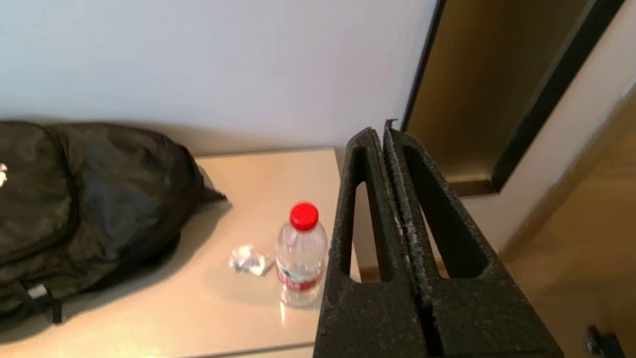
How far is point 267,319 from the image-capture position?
649 millimetres

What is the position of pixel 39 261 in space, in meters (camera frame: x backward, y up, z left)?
(-0.590, -0.108, 0.368)

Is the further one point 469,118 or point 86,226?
point 469,118

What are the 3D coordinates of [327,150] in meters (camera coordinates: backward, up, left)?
(-0.833, 0.054, -0.019)

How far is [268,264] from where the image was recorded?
686 millimetres

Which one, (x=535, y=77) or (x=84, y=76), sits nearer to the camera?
(x=84, y=76)

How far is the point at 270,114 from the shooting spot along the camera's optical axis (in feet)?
2.461

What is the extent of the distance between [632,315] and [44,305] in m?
1.709

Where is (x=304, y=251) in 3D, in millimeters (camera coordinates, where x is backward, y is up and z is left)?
(-529, -85, 16)

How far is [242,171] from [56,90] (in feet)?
1.014

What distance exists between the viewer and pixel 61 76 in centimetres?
62.6

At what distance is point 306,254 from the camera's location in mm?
533

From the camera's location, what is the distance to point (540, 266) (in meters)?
1.583

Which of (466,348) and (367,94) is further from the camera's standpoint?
(367,94)

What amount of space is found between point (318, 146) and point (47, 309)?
1.629 feet

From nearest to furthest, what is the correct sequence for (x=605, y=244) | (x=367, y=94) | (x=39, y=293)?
(x=39, y=293), (x=367, y=94), (x=605, y=244)

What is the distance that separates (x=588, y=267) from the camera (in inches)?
62.65

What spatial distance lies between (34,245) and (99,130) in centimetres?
19.0

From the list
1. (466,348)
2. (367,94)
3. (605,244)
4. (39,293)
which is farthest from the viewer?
(605,244)

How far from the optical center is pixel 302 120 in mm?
771

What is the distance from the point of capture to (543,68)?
30.35 inches

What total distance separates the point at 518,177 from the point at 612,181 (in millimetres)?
1005

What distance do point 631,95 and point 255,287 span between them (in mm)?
782
